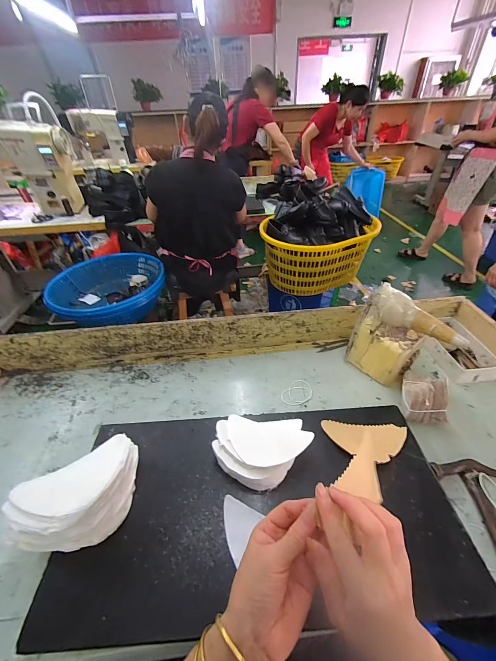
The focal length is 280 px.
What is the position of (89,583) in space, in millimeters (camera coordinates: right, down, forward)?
(-211, 338, 371)

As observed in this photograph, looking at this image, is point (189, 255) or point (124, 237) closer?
point (189, 255)

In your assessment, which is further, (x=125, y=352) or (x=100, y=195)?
(x=100, y=195)

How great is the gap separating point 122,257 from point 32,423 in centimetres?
114.4

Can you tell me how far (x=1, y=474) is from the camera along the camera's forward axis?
20.30 inches

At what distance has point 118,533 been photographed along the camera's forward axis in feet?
1.349

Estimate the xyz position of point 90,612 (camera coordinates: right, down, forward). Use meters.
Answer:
(-0.199, 0.356, 0.352)

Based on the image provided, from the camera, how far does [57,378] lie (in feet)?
2.249

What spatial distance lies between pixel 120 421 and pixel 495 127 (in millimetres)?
2561

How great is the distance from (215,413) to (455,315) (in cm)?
67.6

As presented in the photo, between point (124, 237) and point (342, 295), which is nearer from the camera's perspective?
point (124, 237)

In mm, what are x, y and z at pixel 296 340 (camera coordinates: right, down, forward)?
(130, 27, 753)

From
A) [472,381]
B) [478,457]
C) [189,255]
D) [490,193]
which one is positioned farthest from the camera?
[490,193]

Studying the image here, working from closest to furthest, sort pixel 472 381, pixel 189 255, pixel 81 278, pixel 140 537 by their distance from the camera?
pixel 140 537
pixel 472 381
pixel 189 255
pixel 81 278

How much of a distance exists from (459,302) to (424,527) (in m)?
0.562

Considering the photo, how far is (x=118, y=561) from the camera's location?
387 millimetres

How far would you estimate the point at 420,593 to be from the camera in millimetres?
359

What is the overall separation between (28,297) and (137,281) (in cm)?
122.4

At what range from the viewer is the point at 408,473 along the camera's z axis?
1.510 ft

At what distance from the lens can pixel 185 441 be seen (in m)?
0.523

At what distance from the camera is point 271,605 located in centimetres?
22.4

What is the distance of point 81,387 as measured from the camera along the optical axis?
666 mm

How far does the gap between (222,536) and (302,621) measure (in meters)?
0.196
